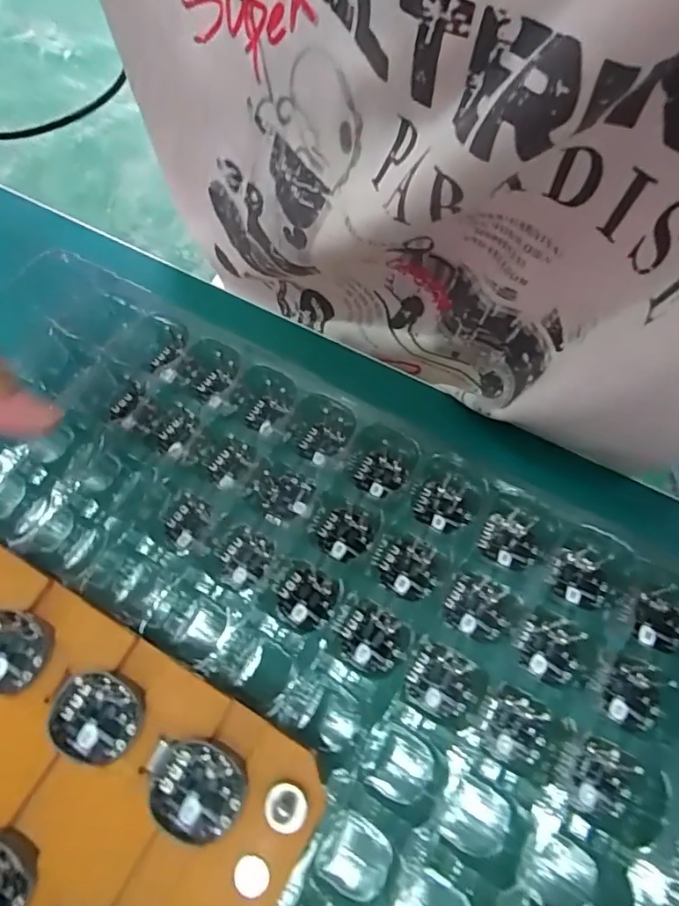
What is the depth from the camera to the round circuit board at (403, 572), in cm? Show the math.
Edge pixels: (375, 567), (438, 567)
Physical size across the line of sight ≈ 2.7 cm
Size in pixels = 438 − 375 = 63 px
Focal length ≈ 530 px
Distance from the camera = focal length × physical size ÷ size in pixels = 530 × 2.7 ÷ 63 = 22.7 cm
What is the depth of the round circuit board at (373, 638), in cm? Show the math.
Edge pixels: (341, 621), (401, 660)
Physical size across the line of sight ≈ 2.9 cm
Size in pixels = √((401 − 341)² + (660 − 621)²) = 72 px
Distance from the camera = focal length × physical size ÷ size in pixels = 530 × 2.9 ÷ 72 = 21.3 cm
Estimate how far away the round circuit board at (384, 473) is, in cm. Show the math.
Edge pixels: (352, 476), (407, 476)
Physical size across the line of sight ≈ 2.5 cm
Size in pixels = 407 − 352 = 55 px
Distance from the camera = focal length × physical size ÷ size in pixels = 530 × 2.5 ÷ 55 = 24.1 cm
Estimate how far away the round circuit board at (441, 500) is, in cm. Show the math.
Edge pixels: (419, 488), (471, 520)
Physical size across the line of sight ≈ 2.8 cm
Size in pixels = √((471 − 419)² + (520 − 488)²) = 61 px
Distance from the camera = focal length × physical size ÷ size in pixels = 530 × 2.8 ÷ 61 = 24.3 cm
